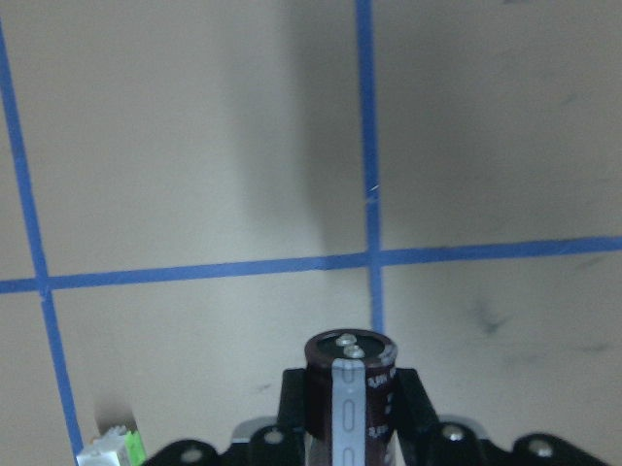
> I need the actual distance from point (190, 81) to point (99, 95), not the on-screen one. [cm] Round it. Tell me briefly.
Close to 6cm.
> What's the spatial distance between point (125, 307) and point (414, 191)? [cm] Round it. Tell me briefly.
22cm or so.
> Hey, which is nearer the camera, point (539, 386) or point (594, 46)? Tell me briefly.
Closer: point (594, 46)
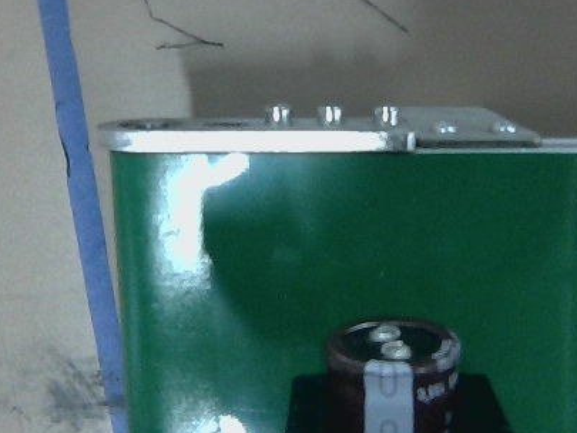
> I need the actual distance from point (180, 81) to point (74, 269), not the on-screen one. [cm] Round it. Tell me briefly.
Close to 8cm.
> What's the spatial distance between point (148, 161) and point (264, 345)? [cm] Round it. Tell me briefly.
6cm or so.
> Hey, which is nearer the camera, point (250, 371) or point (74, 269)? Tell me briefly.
Closer: point (250, 371)
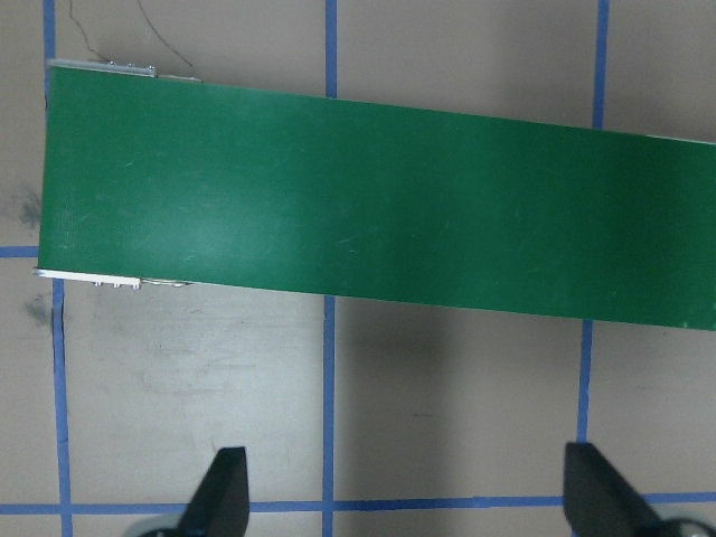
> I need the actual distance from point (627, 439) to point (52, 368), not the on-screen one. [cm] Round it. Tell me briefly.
Close to 54cm.
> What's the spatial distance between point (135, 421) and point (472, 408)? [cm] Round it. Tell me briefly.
31cm or so.
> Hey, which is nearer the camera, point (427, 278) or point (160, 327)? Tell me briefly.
Closer: point (427, 278)
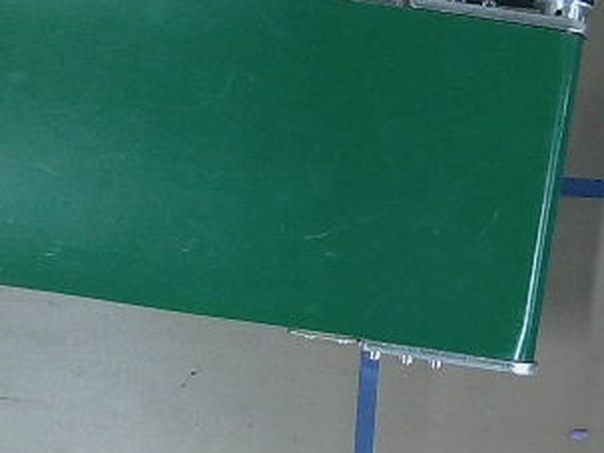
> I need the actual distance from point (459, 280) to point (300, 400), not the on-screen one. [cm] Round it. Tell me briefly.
Close to 13cm.
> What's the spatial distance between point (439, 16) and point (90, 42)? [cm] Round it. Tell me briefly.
16cm or so.
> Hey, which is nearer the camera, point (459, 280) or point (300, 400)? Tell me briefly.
Closer: point (459, 280)
